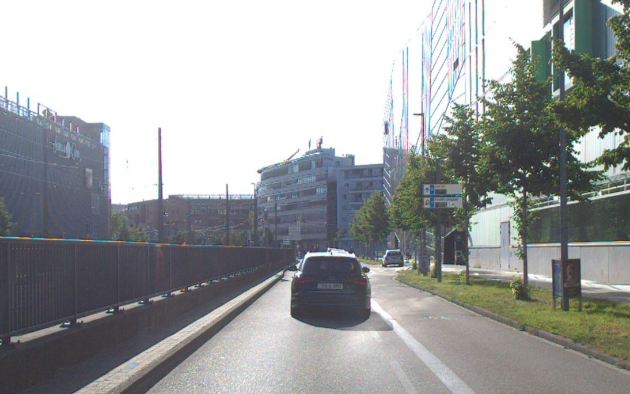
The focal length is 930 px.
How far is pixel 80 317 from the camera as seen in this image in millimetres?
11558

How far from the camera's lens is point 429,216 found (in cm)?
4606

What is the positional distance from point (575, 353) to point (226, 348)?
537cm

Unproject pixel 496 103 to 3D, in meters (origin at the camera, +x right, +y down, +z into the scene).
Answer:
(5.05, -2.47, 25.85)

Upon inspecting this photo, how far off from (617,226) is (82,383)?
41.5 metres

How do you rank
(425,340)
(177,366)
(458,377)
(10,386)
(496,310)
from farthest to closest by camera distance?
(496,310) → (425,340) → (177,366) → (458,377) → (10,386)

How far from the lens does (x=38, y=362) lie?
30.5 feet

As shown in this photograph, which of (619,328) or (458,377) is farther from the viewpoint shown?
(619,328)

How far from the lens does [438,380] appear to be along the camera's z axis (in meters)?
10.9

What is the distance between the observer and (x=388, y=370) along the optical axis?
11926 mm

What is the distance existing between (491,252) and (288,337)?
44411mm

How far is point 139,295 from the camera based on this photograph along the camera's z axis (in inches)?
606

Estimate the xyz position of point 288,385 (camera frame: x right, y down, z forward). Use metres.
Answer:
(-0.30, 2.05, 10.60)

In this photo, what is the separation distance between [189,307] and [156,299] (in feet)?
7.84

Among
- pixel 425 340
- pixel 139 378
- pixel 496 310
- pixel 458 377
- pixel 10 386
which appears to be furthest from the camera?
pixel 496 310

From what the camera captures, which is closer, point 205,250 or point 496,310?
point 496,310

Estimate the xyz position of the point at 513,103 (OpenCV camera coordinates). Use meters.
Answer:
(5.75, -2.57, 26.96)

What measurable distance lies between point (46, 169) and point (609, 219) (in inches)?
1585

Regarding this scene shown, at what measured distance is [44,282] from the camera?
1012 cm

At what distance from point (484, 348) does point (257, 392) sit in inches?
227

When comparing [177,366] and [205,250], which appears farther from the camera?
[205,250]

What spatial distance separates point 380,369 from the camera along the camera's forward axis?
39.2ft

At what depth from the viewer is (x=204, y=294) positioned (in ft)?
74.6
